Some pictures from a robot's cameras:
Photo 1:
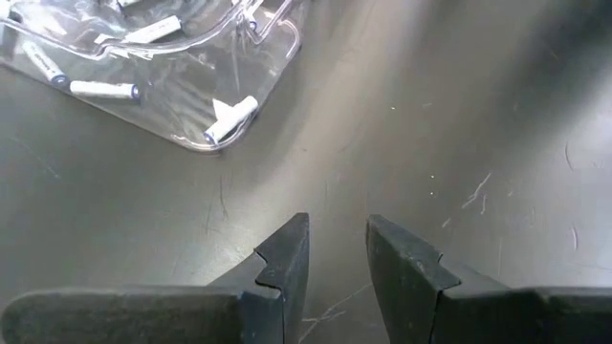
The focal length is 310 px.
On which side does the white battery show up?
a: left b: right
a
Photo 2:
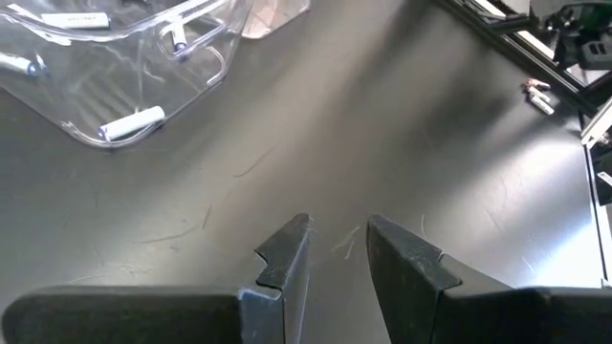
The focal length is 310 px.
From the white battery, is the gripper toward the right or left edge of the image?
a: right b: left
a
